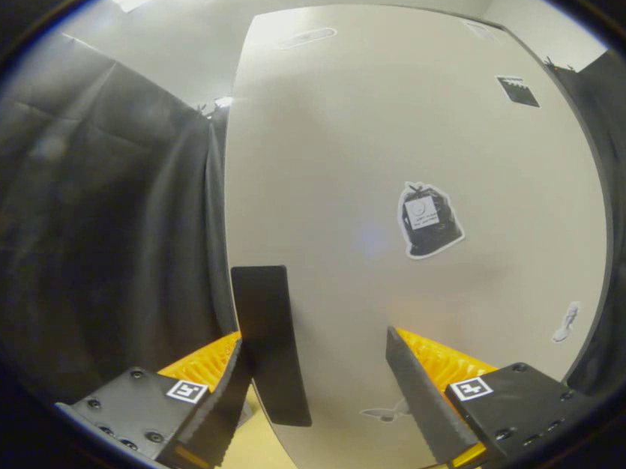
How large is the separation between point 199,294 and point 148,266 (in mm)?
238

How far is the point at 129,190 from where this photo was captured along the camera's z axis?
586mm

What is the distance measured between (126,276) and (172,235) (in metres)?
0.236

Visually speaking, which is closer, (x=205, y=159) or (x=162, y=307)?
(x=162, y=307)

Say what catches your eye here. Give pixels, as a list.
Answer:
- shoe cabinet door (416, 178)
- dark handle strip (271, 343)

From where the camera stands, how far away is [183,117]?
0.802m

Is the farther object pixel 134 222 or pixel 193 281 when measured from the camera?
pixel 193 281

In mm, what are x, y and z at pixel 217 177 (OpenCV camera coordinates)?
(-385, -257, 913)

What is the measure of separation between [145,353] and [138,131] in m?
0.805

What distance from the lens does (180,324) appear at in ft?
2.282

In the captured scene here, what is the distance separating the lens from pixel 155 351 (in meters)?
0.572

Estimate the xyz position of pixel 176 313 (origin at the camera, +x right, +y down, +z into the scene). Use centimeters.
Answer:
(-46.2, 30.0, 69.4)

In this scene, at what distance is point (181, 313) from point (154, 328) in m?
0.126

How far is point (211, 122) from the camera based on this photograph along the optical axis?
0.991 meters

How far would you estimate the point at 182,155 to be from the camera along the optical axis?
80.6 centimetres

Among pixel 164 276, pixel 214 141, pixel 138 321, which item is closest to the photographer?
pixel 138 321

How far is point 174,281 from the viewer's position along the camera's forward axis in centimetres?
71.6

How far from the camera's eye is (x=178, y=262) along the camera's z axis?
0.751 m
